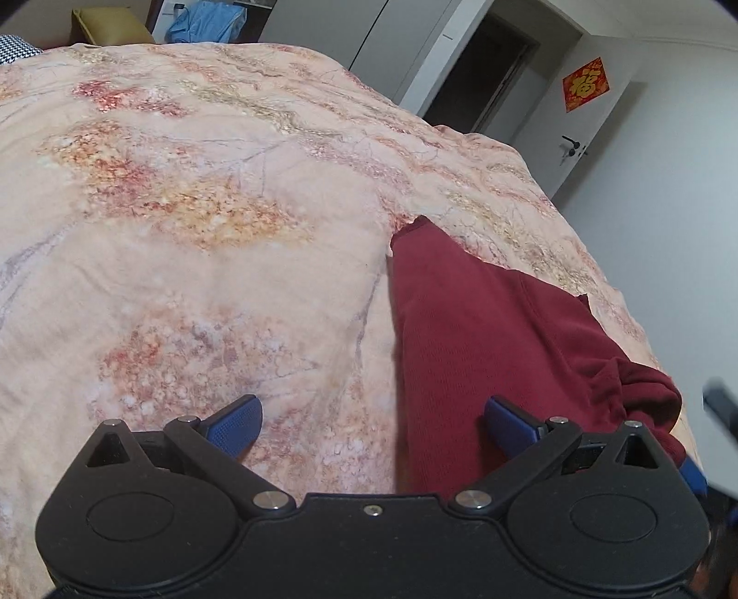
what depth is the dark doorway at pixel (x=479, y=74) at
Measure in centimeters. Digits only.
328.8

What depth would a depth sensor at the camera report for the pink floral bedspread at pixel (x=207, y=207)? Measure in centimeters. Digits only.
23.3

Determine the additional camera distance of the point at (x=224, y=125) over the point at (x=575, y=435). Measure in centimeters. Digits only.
27.5

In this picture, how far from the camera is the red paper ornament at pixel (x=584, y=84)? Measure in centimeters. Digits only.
172.2

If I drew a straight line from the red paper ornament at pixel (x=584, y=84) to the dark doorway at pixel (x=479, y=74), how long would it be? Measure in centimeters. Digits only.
202.9

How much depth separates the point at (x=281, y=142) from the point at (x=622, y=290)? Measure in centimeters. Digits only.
117.5

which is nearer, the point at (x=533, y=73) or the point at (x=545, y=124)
point at (x=545, y=124)

